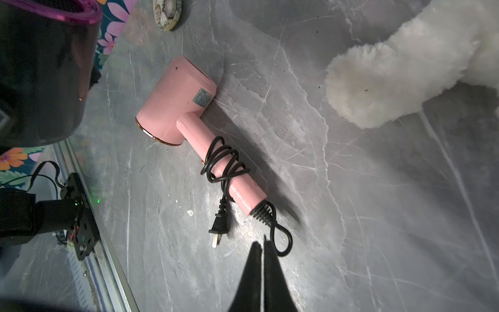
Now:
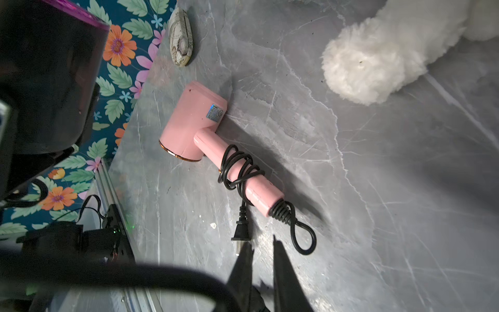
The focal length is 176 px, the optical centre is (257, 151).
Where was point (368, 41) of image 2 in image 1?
[377, 70]
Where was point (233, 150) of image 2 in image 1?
[219, 142]
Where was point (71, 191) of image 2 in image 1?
[20, 151]
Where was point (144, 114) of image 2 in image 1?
[115, 75]
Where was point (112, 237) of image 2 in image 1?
[72, 210]
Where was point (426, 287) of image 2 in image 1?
[378, 292]
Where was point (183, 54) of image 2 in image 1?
[169, 17]
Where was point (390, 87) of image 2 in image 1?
[387, 118]
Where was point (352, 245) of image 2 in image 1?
[323, 250]
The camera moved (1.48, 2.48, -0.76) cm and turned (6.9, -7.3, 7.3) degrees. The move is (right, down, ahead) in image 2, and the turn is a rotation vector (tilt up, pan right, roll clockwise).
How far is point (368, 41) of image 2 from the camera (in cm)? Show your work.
Match in image 1: (377, 70)
Lens distortion: small, but non-square pixels can throw off triangulation
Estimated depth ≈ 13.4 cm
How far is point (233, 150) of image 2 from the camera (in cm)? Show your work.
Match in image 1: (219, 142)
Lens distortion: small
With the camera's turn undone = (219, 142) rotated by (-6.9, 7.3, -7.3) degrees = (242, 167)
Shift in y = 167 − 150 = 17 px
Pixels from centre = 167 − 151 = 16 px
Depth = (focal length × move down − pixels from centre × move ahead) ÷ shift = (176 × 2.48 − 16 × (-0.76)) ÷ 17 = (436.48 − (-12.16)) ÷ 17 = 448.64 ÷ 17 = 26.4 cm
